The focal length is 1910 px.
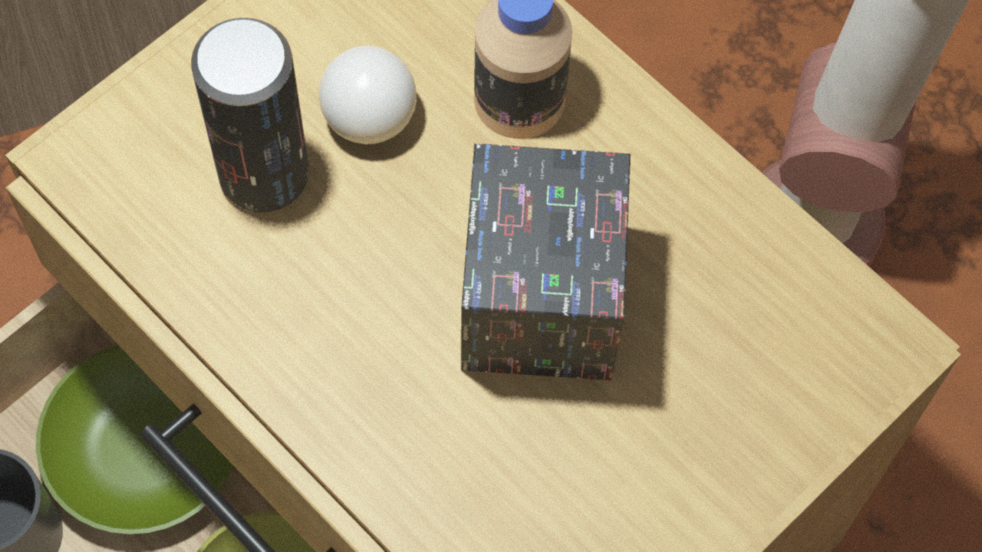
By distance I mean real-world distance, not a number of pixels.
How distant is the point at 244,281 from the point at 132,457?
254mm

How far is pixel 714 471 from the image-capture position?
41.22 inches

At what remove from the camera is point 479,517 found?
103.4 centimetres

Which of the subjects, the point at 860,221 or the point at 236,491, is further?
the point at 860,221

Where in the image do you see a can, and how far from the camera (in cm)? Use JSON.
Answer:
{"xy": [252, 113], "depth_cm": 99.7}

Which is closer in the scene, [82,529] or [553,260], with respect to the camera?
[553,260]

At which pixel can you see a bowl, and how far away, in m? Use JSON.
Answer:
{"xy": [112, 451], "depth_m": 1.291}

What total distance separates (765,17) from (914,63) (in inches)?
15.59

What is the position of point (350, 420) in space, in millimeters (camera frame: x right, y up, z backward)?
(-77, -80, -1056)

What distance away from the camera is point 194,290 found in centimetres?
108.6

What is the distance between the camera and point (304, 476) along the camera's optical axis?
1.052 metres

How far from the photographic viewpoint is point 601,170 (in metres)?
1.022

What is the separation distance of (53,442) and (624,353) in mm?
426

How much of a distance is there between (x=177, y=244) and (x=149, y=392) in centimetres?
23.7

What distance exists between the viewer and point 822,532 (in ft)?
4.044

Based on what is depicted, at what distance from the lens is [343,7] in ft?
3.826

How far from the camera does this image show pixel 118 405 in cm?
130.5

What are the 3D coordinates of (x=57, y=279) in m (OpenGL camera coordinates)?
(-0.275, -0.002, -1.210)

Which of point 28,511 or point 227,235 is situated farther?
point 28,511
